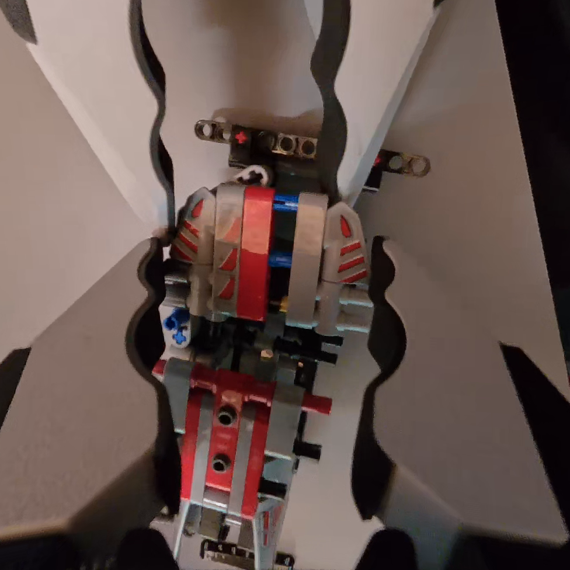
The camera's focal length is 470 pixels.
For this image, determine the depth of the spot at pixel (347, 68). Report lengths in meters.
Estimated at 0.105 m.
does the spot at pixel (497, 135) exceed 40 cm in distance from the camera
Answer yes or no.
no
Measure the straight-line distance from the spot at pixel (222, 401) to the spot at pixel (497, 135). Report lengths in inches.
Around 5.8 in, point to point.
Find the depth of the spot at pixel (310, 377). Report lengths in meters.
Roughly 0.158 m.
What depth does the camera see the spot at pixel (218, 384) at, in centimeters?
It's about 13.0 cm away.
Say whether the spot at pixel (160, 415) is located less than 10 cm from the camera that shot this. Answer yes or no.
yes
